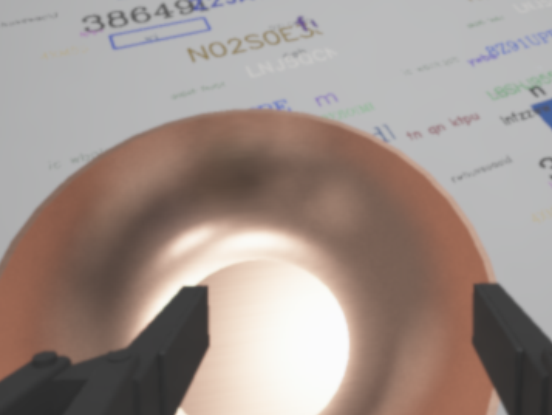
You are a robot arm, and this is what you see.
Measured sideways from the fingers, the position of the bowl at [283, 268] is 27 mm to the left.
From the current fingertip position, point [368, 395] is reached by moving 11 mm to the right, 61 mm down and 63 mm forward.
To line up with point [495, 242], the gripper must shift right.
